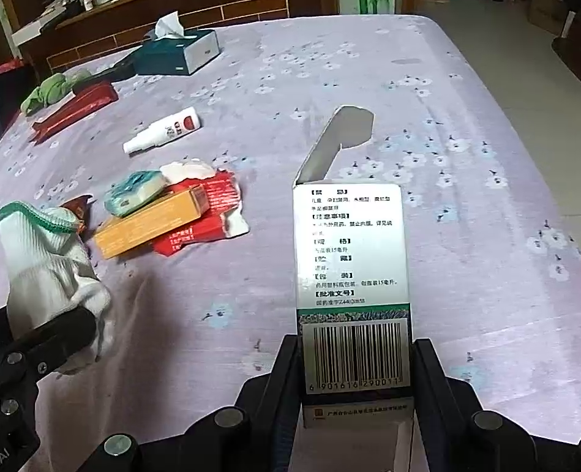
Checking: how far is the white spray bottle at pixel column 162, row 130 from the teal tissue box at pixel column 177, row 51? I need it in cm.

21.8 centimetres

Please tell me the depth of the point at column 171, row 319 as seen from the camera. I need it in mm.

275 millimetres

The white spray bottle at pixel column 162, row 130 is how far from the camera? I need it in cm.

42.5 centimetres

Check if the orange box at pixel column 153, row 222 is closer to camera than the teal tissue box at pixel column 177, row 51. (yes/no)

Yes

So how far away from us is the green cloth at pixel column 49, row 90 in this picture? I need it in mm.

629 millimetres

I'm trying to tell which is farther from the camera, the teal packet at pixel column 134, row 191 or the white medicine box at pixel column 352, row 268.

The teal packet

